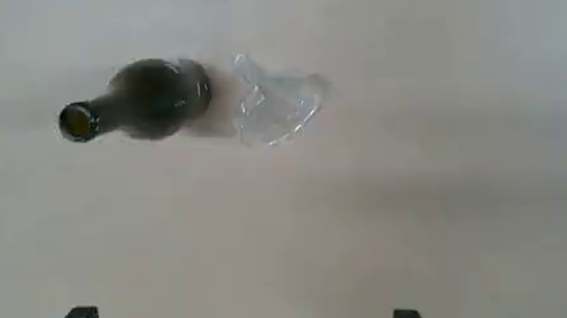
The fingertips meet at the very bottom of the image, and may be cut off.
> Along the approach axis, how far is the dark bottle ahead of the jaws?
308 mm.
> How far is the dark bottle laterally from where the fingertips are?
Left: 123 mm.
